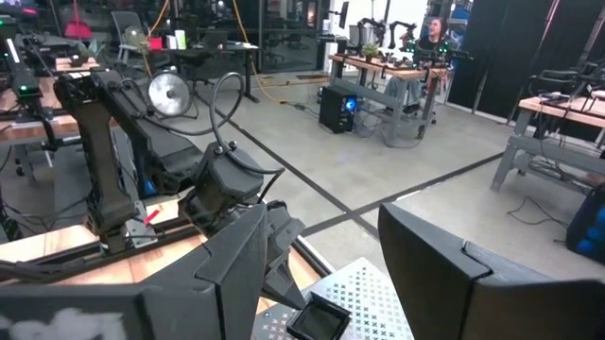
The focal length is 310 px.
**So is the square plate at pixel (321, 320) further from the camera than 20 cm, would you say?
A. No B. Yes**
B

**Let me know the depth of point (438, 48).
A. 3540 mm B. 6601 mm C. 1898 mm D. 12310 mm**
A

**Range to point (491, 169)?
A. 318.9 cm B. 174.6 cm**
A

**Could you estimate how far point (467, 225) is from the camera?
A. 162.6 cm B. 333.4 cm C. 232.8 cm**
C

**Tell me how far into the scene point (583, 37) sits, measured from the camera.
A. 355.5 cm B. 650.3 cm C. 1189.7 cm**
A

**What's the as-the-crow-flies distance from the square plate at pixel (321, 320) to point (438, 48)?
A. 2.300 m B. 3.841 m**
B

